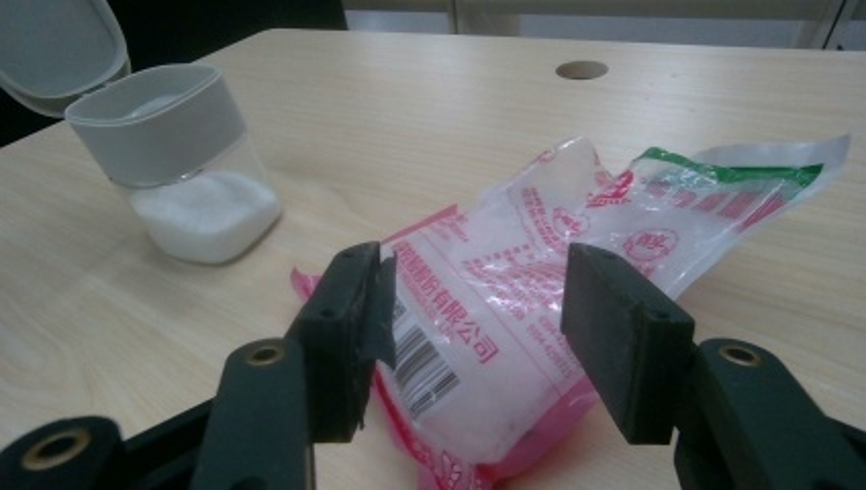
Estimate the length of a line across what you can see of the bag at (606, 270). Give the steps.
True size ≈ 20.4 cm
Opposite edges: (381, 394), (846, 139)
Size in the image = √((846 − 381)² + (394 − 139)²) = 530 px
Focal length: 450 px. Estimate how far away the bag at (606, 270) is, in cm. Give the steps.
Depth = focal length × true size / size in the image = 450 × 20.4 / 530 = 17.3 cm
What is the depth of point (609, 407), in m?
0.080
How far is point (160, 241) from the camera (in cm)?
29.0
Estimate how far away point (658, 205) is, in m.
0.198
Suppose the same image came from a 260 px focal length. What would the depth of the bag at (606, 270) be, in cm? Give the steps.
Depth = focal length × true size / size in the image = 260 × 20.4 / 530 = 10.0 cm
